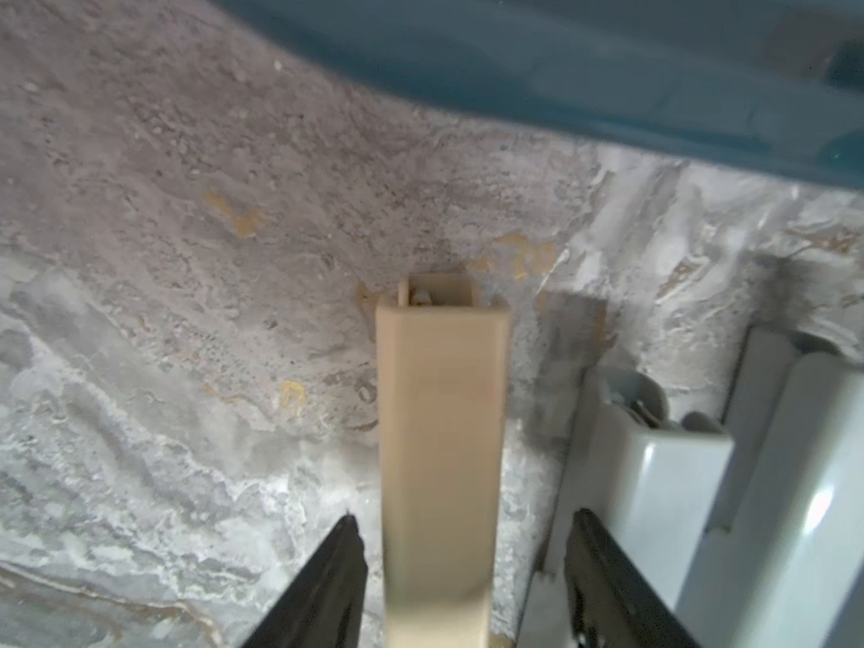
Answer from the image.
**Can you tell how far the beige bar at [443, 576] is from the camera? Roughly is fine.**
~0.09 m

